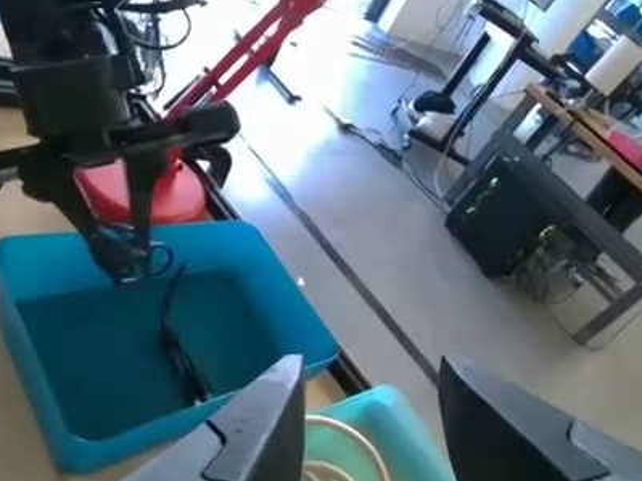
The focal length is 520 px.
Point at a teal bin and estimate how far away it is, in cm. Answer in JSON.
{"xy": [79, 324], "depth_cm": 45.9}
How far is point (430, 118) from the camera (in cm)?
375.2
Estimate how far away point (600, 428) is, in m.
2.362
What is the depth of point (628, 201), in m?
2.875
